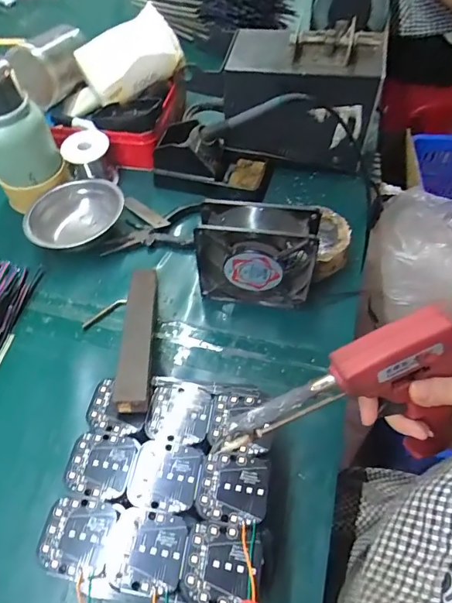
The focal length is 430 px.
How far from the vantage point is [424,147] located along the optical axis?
1259mm

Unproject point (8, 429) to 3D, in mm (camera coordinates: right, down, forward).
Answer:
(-229, 135, 432)

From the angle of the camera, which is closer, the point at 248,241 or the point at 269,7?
the point at 248,241

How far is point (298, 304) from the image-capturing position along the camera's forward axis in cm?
49.7

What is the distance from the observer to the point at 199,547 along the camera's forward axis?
303 mm

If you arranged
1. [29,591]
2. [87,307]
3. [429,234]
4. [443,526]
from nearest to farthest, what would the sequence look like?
[443,526] < [29,591] < [87,307] < [429,234]

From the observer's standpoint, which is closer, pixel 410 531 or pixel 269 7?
pixel 410 531

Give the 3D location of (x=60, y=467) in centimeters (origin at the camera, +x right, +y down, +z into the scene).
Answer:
(-16.4, 16.5, 41.1)

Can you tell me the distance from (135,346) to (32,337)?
156 millimetres

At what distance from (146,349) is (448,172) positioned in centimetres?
122.6

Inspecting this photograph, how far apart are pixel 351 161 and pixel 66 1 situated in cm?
85.3

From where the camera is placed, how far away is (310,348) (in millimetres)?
479

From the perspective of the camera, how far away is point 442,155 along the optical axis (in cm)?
127.8

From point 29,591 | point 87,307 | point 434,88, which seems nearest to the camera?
point 29,591

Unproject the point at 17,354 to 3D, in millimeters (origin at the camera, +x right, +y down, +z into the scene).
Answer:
(-238, 60, 474)

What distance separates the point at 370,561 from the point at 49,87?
713 mm

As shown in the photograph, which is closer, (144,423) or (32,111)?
(144,423)

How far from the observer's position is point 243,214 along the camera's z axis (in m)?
0.438

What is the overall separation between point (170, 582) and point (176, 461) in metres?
0.084

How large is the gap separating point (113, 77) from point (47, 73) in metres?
0.101

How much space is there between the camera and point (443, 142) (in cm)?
126.4

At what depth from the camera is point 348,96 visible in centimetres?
54.2

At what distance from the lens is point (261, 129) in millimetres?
618
